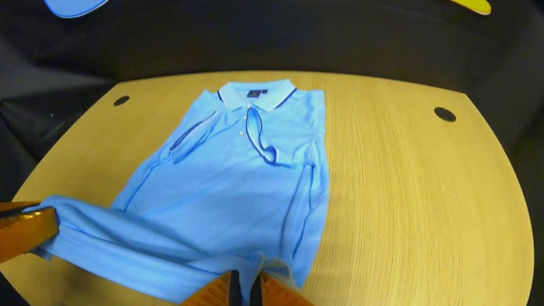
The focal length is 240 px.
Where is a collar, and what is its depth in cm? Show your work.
Location: (280, 89)
Edges: (220, 98), (290, 94)
Size in the image = √((290 − 220)² + (98 − 94)²) = 70 px
Real size ≈ 16.0 cm
Depth = focal length × real size ÷ size in the image = 240 × 16.0 ÷ 70 = 54.9 cm
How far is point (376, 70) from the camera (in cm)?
49.3
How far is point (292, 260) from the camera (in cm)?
25.3
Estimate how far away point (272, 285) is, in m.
0.121
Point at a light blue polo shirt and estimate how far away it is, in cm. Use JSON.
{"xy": [220, 206], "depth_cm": 32.4}
